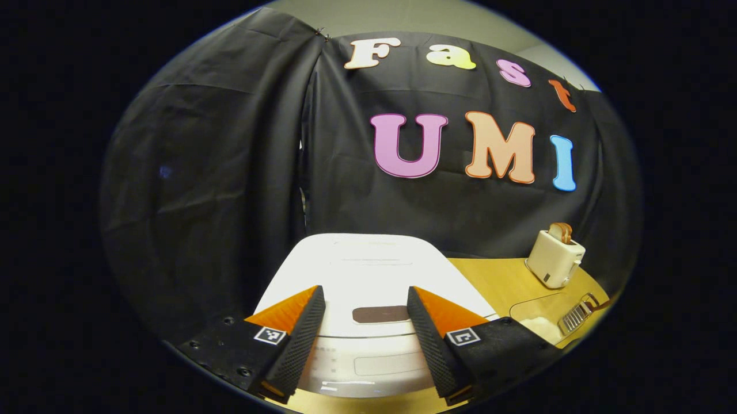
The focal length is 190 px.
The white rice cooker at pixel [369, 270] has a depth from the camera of 22.9 centimetres.
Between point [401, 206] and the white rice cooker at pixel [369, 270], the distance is 48.8 centimetres.
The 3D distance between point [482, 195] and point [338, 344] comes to 68.1 centimetres.
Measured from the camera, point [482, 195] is 58.6 centimetres away.
